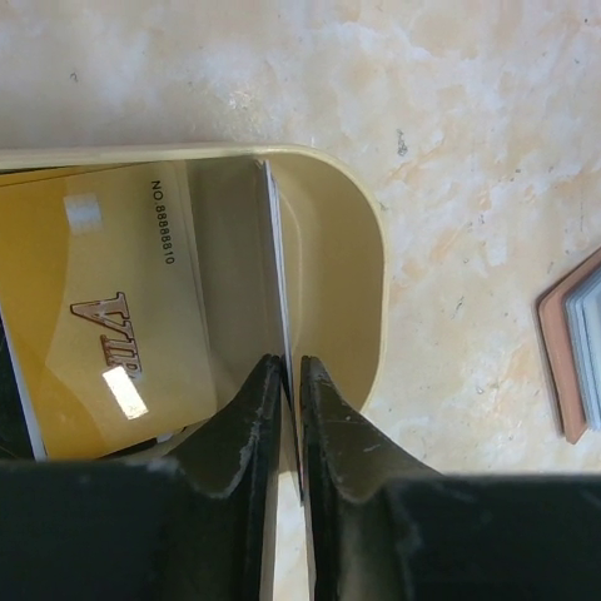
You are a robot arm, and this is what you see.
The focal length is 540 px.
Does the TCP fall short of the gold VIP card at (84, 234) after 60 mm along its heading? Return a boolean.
False

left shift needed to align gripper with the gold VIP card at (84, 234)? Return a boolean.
True

